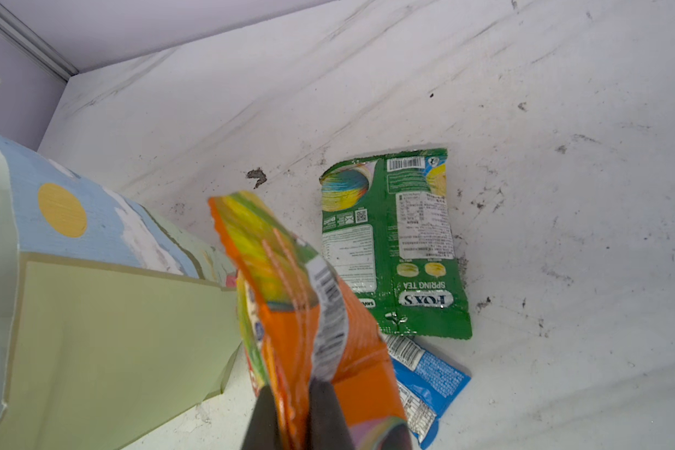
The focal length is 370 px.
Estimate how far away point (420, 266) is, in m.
0.32
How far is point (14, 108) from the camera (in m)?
0.73
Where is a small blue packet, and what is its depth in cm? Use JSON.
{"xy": [432, 381], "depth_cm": 29.4}
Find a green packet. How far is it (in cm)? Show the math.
Location: (388, 249)
Opposite edges: (378, 155), (402, 334)
Size in pixels = √((402 - 378)² + (334 - 155)²) = 181 px
Actual size ≈ 16.1 cm
Depth = focal length × actual size / size in pixels = 370 × 16.1 / 181 = 32.9 cm
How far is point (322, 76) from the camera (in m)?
0.50
